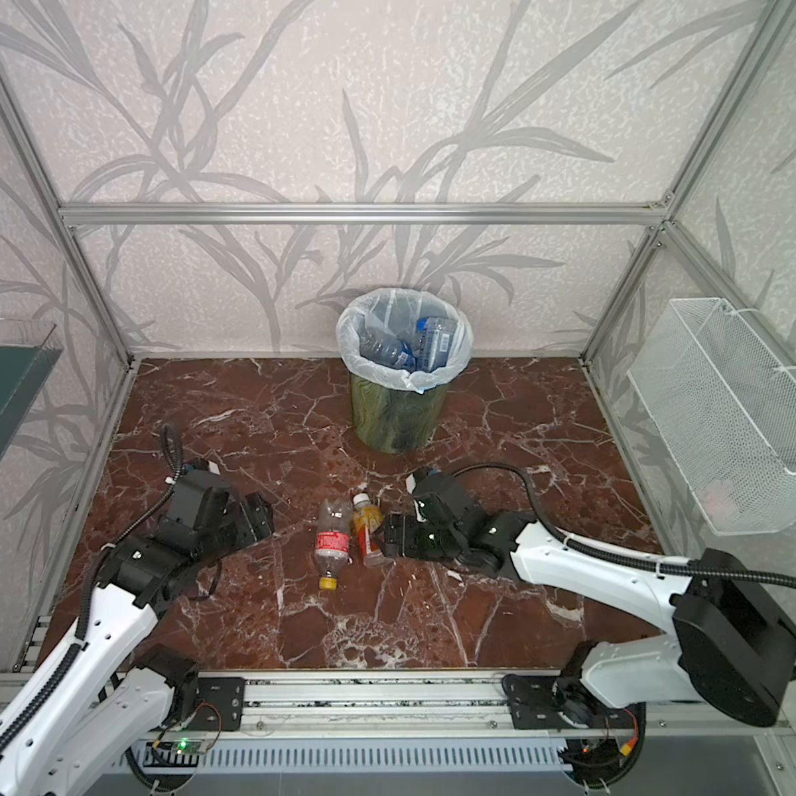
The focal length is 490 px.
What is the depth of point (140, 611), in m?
0.49
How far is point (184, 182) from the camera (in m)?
0.94
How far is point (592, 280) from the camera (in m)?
1.13
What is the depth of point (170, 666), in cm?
66.0
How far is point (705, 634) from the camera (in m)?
0.42
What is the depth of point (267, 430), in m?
1.10
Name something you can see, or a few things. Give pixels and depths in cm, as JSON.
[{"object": "clear ribbed bottle blue cap", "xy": [438, 333], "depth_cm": 91.3}, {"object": "clear crumpled bottle white cap", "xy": [377, 343], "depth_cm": 97.8}, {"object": "orange drink bottle", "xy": [367, 517], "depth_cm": 89.8}, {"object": "white plastic bin liner", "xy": [402, 305], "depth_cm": 98.8}, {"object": "aluminium base rail", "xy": [229, 720], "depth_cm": 73.3}]
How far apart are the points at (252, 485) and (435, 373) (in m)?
0.44
